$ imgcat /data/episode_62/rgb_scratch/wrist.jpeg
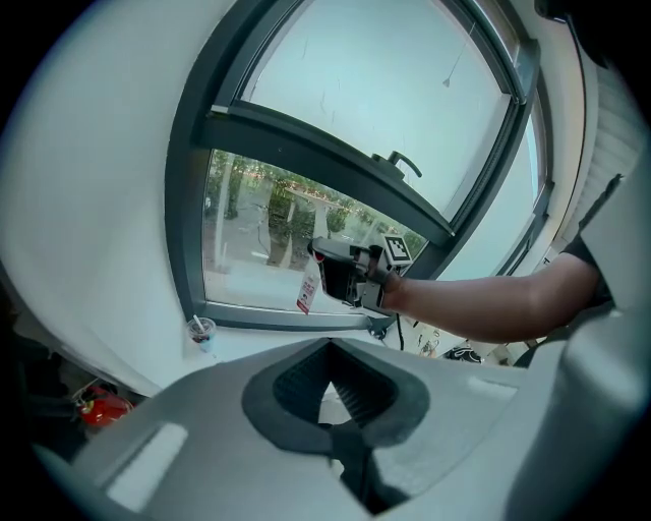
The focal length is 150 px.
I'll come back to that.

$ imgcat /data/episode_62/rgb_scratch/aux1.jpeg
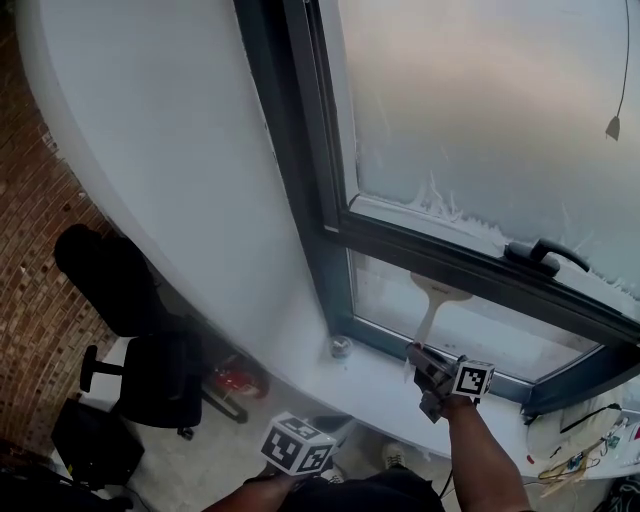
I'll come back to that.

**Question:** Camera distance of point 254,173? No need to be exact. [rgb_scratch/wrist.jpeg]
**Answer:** Depth: 355 millimeters.

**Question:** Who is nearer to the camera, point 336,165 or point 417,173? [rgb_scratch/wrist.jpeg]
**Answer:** Looks like point 336,165.

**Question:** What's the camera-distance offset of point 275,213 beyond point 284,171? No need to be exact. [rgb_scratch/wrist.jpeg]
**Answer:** I'd say 66 millimeters.

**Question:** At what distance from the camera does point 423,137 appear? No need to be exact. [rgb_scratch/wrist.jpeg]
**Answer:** The camera is 344 millimeters from point 423,137.

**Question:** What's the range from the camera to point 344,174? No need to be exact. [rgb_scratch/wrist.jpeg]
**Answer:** It's about 333 millimeters away.

